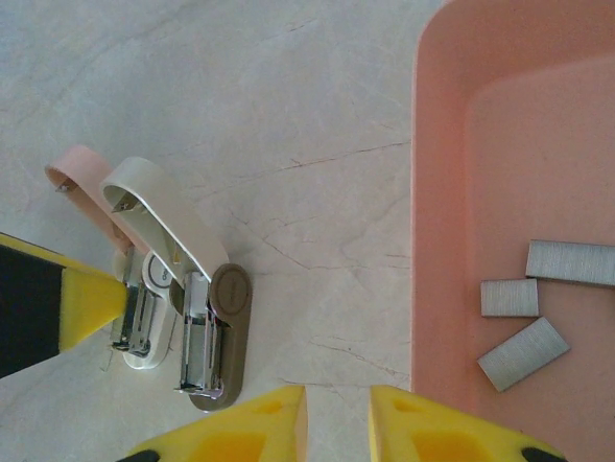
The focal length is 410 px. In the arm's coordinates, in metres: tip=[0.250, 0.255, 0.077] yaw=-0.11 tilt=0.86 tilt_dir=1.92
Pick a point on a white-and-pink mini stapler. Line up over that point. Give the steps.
White-and-pink mini stapler: pixel (78, 172)
Spot straight below the gripper: (416, 393)
Gap right in the picture ≈ -0.114 m
Gap up in the picture ≈ 0.086 m
Picture right, in the arm's axes = (cos(yaw), sin(yaw)) = (cos(-0.11), sin(-0.11)) = (0.994, -0.110)
Picture up, in the arm's axes = (-sin(yaw), cos(yaw)) = (0.110, 0.994)
Move = gap right × picture right + gap up × picture up = -0.114 × (0.994, -0.110) + 0.086 × (0.110, 0.994) = (-0.104, 0.098) m
Target = tip + move = (0.250, 0.255) + (-0.104, 0.098) = (0.146, 0.353) m
Distance to move = √((-0.104)² + 0.098²) = 0.143 m
Lined up already (within 0.02 m)? 0.143 ≥ 0.02, so no
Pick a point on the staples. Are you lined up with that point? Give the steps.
Staples: pixel (574, 261)
Spot straight below the gripper: (416, 393)
Gap right in the picture ≈ 0.056 m
Gap up in the picture ≈ 0.040 m
Picture right, in the arm's axes = (cos(yaw), sin(yaw)) = (cos(-0.11), sin(-0.11)) = (0.994, -0.110)
Picture up, in the arm's axes = (-sin(yaw), cos(yaw)) = (0.110, 0.994)
Move = gap right × picture right + gap up × picture up = 0.056 × (0.994, -0.110) + 0.040 × (0.110, 0.994) = (0.060, 0.034) m
Target = tip + move = (0.250, 0.255) + (0.060, 0.034) = (0.310, 0.289) m
Distance to move = √(0.060² + 0.034²) = 0.069 m
Lined up (within 0.02 m)? 0.069 ≥ 0.02, so no
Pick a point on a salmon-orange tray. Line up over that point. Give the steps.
Salmon-orange tray: pixel (439, 209)
Spot straight below the gripper: (416, 393)
Gap right in the picture ≈ 0.020 m
Gap up in the picture ≈ 0.057 m
Picture right, in the arm's axes = (cos(yaw), sin(yaw)) = (cos(-0.11), sin(-0.11)) = (0.994, -0.110)
Picture up, in the arm's axes = (-sin(yaw), cos(yaw)) = (0.110, 0.994)
Move = gap right × picture right + gap up × picture up = 0.020 × (0.994, -0.110) + 0.057 × (0.110, 0.994) = (0.026, 0.054) m
Target = tip + move = (0.250, 0.255) + (0.026, 0.054) = (0.276, 0.309) m
Distance to move = √(0.026² + 0.054²) = 0.060 m
Lined up already (within 0.02 m)? 0.060 ≥ 0.02, so no
